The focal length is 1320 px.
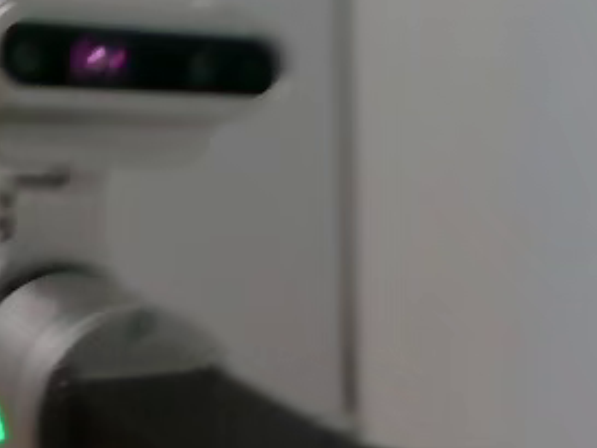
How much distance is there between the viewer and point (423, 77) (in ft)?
3.817

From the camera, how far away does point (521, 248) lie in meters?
1.005

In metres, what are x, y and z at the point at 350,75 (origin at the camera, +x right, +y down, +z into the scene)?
(0.054, -0.156, 1.425)

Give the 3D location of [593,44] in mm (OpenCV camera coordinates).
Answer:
(181, -110, 860)

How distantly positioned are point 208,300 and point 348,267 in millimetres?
160

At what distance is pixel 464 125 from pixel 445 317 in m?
0.197

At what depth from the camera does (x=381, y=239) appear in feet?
4.452

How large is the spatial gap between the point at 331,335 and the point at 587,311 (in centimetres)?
61.7

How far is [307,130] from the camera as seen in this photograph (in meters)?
1.451

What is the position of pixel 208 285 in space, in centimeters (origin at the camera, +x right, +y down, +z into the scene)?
(-9.9, 6.8, 147.4)

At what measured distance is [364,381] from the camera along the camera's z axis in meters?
1.479

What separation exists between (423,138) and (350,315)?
14.60 inches

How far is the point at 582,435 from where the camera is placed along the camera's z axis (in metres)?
0.950

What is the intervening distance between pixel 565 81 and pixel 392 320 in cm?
49.0

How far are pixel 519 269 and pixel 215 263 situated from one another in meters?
0.521

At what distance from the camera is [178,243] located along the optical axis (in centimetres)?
145.9

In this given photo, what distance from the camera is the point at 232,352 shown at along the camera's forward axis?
4.915 ft

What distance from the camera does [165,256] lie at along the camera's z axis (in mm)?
1461
